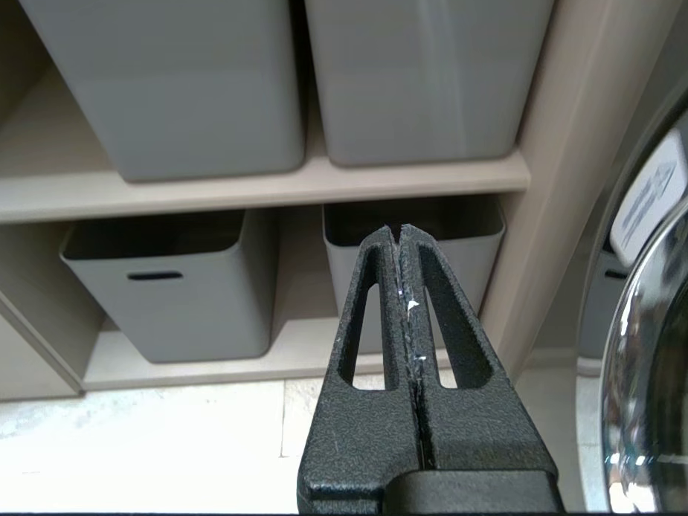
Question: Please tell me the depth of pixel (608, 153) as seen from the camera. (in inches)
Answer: Pixel (608, 153) lies at roughly 18.7in from the camera.

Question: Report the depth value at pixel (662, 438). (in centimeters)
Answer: The depth of pixel (662, 438) is 38.9cm.

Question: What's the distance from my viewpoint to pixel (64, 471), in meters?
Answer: The z-distance from the camera to pixel (64, 471) is 0.798m.

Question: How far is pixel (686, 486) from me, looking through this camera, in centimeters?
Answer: Seen from the camera, pixel (686, 486) lies at a depth of 37.2cm.

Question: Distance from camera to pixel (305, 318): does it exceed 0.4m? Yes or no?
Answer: yes

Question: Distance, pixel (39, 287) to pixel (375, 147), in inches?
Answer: A straight line from pixel (39, 287) to pixel (375, 147) would be 22.5in long.

